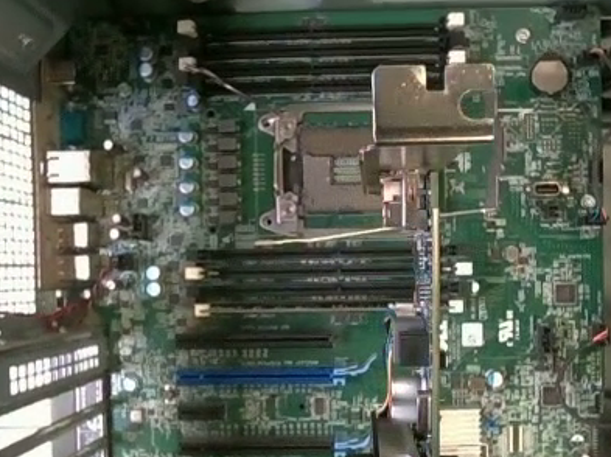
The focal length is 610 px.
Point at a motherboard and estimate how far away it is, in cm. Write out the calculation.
Location: (261, 269)
Endpoints: (87, 289), (600, 267)
Span in the image = √((600 − 87)² + (289 − 267)²) = 513 px
Physical span ≈ 28.8 cm
Depth = focal length × physical span / span in the image = 610 × 28.8 / 513 = 34.2 cm
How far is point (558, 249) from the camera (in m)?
0.34
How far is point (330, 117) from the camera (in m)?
0.35
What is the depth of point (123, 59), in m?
0.35
